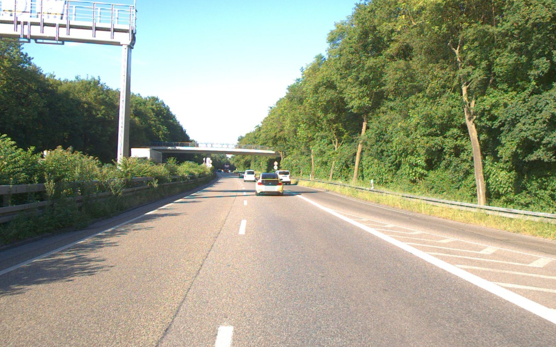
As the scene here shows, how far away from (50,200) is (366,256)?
7901 mm

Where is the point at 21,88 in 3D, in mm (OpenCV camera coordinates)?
(-30465, -9598, 62807)

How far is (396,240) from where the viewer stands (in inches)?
482

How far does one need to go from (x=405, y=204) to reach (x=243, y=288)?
65.2 ft

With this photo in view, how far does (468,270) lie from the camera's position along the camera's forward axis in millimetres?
8301

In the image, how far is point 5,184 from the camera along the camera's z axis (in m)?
12.1

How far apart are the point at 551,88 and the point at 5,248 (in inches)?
708

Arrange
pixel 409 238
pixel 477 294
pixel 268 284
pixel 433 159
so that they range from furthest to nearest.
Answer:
pixel 433 159 > pixel 409 238 > pixel 268 284 > pixel 477 294

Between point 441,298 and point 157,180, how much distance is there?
22.4 m

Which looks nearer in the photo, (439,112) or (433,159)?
(439,112)

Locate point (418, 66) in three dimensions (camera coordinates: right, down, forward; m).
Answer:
(8.37, -6.10, 31.28)

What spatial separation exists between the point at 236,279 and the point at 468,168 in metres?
22.5

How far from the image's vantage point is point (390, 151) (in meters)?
36.6

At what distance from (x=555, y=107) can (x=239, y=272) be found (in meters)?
13.9

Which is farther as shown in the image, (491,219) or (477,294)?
(491,219)

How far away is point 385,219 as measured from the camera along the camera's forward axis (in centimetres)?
1918

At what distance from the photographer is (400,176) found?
1438 inches

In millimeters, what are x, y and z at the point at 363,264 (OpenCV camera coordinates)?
(1428, 1451, 8755)

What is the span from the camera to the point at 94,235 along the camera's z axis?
12.5m

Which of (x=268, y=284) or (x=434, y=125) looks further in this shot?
(x=434, y=125)

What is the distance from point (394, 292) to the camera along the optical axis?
22.0 ft

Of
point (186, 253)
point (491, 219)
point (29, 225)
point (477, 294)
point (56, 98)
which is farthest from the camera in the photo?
point (56, 98)

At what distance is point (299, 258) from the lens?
31.1ft
